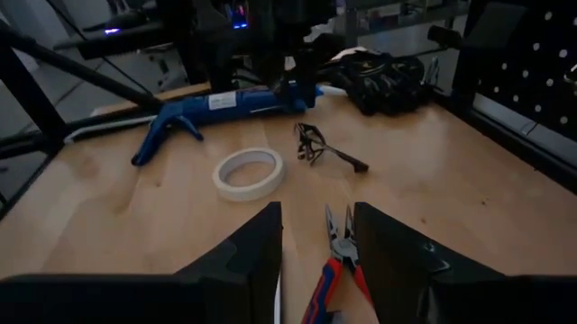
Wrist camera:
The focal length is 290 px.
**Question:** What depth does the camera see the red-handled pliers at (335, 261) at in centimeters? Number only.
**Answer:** 26.1

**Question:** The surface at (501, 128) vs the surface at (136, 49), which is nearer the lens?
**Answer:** surface at (501, 128)

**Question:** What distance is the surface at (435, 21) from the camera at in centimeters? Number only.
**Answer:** 242.1

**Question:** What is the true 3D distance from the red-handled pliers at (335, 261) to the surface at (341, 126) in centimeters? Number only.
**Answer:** 28.2

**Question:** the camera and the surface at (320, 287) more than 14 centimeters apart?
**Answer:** yes

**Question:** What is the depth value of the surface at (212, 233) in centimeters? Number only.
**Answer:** 34.5

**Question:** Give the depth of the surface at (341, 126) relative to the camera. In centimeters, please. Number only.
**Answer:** 49.5

